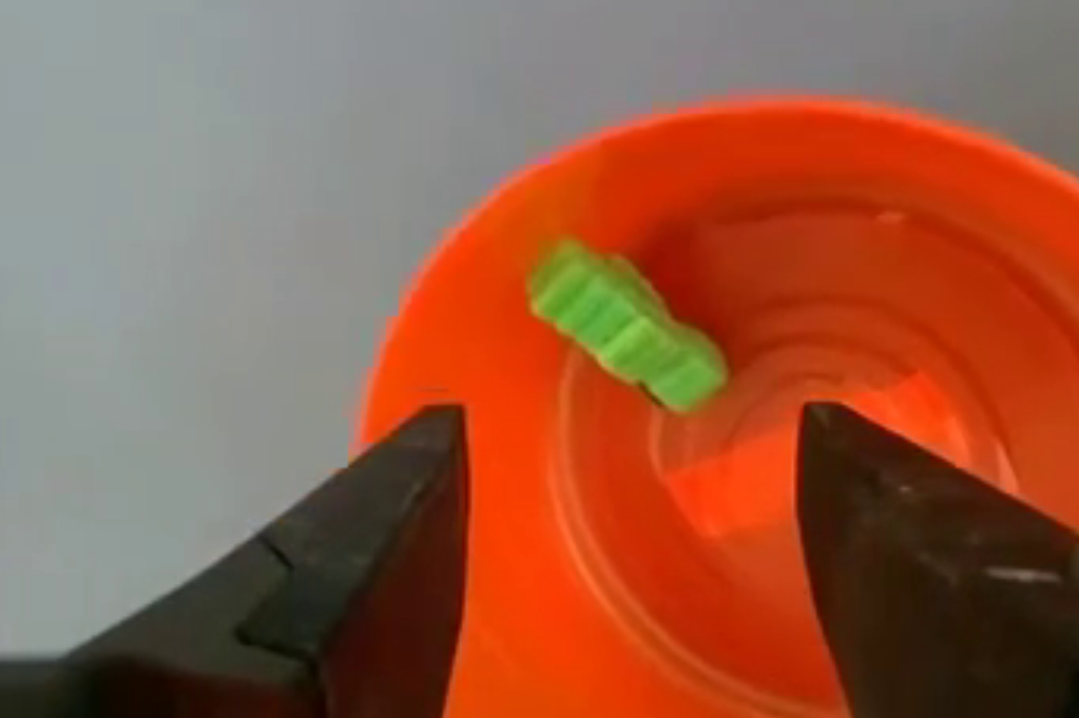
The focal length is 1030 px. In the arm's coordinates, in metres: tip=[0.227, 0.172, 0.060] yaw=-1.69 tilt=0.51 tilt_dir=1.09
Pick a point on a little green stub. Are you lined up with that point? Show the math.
Little green stub: pixel (596, 298)
Spot straight below the gripper: (782, 334)
Gap right in the picture ≈ -0.021 m
Gap up in the picture ≈ 0.009 m
Picture right, in the arm's axes = (cos(yaw), sin(yaw)) = (cos(-1.69), sin(-1.69)) = (-0.119, -0.993)
Picture up, in the arm's axes = (-sin(yaw), cos(yaw)) = (0.993, -0.119)
Move = gap right · picture right + gap up · picture up = -0.021 · (-0.119, -0.993) + 0.009 · (0.993, -0.119) = (0.011, 0.020) m
New position = tip + move = (0.227, 0.172) + (0.011, 0.020) = (0.238, 0.192) m
Distance to move = √(0.011² + 0.020²) = 0.023 m
Lined up (within 0.02 m)? 0.023 ≥ 0.02, so no
